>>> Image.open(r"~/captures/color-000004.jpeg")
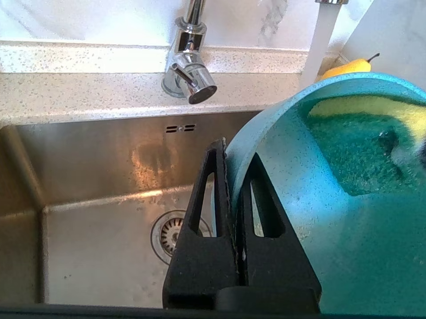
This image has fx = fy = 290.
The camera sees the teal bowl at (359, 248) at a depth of 15.9 cm.
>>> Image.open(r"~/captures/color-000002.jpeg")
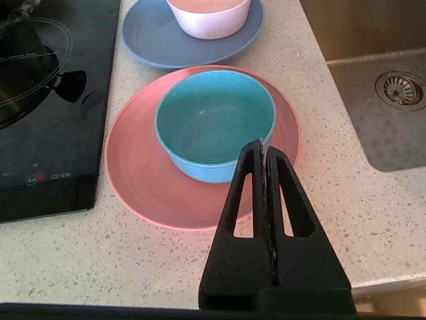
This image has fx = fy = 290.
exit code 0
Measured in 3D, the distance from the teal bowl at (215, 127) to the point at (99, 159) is 13.4 cm.
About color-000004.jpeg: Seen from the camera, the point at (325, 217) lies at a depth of 16.9 cm.
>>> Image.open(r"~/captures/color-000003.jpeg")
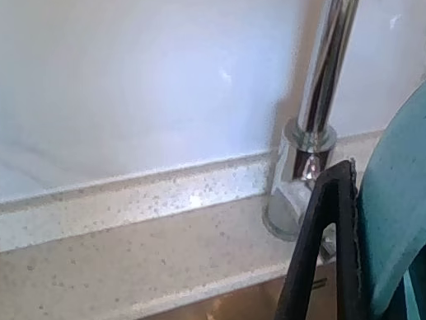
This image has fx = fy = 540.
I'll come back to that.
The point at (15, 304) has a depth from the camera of 42.9 cm.
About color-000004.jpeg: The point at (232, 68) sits 54.9 cm from the camera.
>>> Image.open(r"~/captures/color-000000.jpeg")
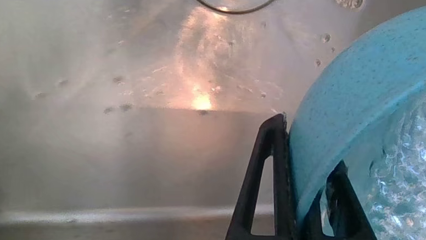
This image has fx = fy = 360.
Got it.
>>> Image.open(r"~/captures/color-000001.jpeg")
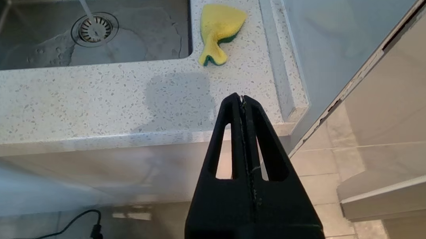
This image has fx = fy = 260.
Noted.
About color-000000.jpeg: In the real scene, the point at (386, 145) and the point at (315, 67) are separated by 24.6 cm, point to point.
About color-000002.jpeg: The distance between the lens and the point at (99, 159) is 32.9 cm.
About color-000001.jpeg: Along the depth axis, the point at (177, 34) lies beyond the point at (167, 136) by 31.0 cm.
